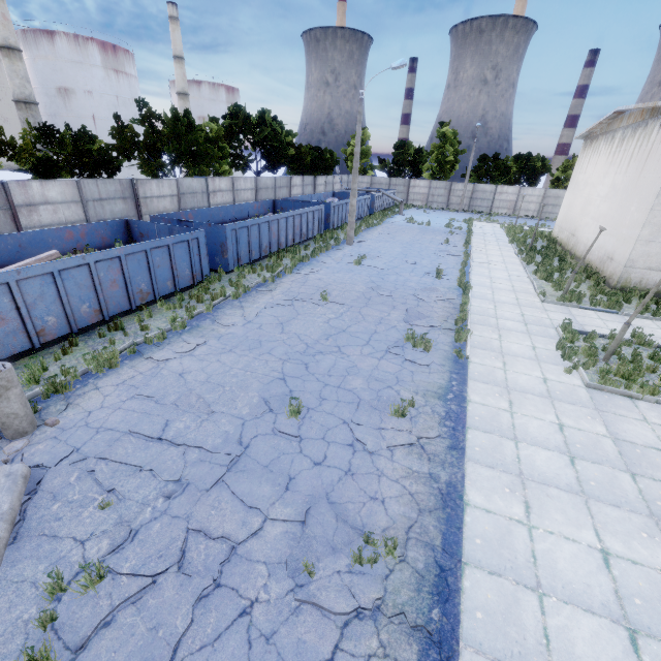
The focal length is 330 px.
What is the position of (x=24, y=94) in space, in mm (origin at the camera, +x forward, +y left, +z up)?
(36625, 33935, 26153)

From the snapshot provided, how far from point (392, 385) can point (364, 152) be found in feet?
168

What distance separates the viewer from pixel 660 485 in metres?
6.14

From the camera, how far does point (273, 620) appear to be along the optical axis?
4.03 metres

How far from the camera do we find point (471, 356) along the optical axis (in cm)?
1005

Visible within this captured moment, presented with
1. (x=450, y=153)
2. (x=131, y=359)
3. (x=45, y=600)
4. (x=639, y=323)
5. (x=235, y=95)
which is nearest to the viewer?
(x=45, y=600)

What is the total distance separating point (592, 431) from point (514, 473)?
2683 millimetres

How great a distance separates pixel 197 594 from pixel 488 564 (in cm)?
397

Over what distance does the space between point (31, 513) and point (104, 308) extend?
22.3 ft

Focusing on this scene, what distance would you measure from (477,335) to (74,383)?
1178cm

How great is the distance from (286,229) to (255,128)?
18806mm

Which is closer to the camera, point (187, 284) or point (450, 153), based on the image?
point (187, 284)

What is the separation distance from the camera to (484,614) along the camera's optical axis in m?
4.20

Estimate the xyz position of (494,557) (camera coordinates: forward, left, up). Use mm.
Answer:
(4832, -2393, -3314)

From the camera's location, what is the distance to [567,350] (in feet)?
34.6

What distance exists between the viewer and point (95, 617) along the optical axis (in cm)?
392

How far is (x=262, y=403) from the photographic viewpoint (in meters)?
7.52

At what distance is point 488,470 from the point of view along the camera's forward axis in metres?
6.24

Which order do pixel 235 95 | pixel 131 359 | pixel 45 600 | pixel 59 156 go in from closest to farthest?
pixel 45 600, pixel 131 359, pixel 59 156, pixel 235 95

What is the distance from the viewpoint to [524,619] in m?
4.18

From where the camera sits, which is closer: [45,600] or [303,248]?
[45,600]

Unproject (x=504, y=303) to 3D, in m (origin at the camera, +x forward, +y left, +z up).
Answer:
(14.42, -7.59, 1.19)

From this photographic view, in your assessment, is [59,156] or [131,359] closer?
[131,359]
